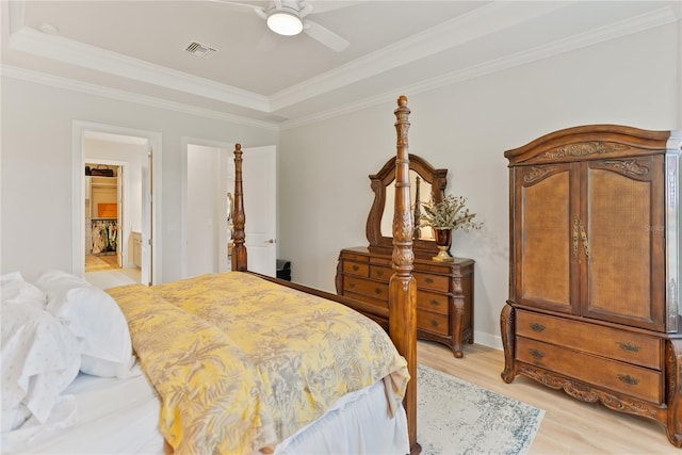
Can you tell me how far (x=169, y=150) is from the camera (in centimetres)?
422

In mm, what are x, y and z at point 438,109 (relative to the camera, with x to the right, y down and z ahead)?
(1017, -1234, 3529)

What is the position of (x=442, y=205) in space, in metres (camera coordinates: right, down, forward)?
(0.98, -0.22, 3.27)

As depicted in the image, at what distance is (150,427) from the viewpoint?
1.04 m

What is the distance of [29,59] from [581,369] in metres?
5.05

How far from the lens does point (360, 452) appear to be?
1.47 m

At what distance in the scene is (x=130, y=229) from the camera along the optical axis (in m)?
7.29

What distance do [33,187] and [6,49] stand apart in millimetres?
1216

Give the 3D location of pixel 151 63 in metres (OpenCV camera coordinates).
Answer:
(-1.94, -1.68, 3.46)

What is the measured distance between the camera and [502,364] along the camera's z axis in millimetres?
2859

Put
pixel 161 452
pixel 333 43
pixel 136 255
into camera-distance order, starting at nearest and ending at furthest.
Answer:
1. pixel 161 452
2. pixel 333 43
3. pixel 136 255

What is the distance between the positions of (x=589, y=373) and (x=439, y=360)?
1.09 meters

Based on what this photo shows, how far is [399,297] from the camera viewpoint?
5.36ft

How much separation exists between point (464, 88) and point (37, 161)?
168 inches

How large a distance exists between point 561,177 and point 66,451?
2.80 m

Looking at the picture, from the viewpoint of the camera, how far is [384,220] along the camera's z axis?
396cm

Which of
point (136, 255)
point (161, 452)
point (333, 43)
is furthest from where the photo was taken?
point (136, 255)

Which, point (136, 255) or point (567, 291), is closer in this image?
point (567, 291)

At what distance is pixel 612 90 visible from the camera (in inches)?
101

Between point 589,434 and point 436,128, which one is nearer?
point 589,434

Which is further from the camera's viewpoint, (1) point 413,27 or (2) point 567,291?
(1) point 413,27

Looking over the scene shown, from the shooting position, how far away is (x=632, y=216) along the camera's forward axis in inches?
80.2

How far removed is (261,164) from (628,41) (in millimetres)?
3897
